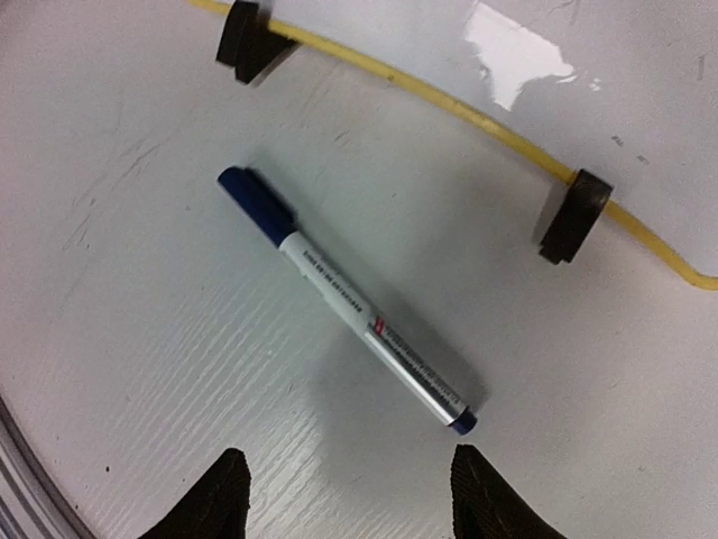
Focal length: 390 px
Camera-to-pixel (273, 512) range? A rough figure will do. Approximately 14 cm.
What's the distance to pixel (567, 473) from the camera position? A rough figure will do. Close to 13 cm.
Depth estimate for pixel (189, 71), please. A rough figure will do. I'd estimate 18 cm.
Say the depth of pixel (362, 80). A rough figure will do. 16 cm.
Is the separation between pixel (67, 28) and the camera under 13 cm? No
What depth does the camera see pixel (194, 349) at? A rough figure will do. That's 16 cm.
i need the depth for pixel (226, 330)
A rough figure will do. About 16 cm.
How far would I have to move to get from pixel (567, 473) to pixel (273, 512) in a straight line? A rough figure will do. Around 13 cm.
